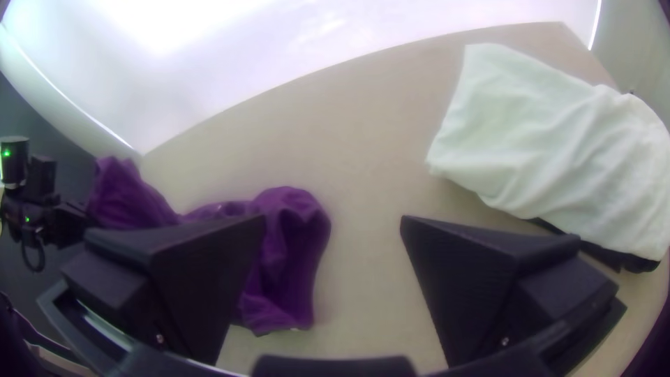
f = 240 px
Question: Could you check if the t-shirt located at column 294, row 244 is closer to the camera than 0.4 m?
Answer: yep

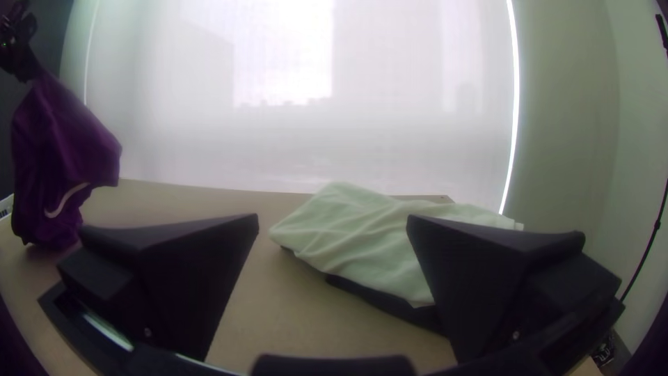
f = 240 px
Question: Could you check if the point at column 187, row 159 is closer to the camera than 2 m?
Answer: yep

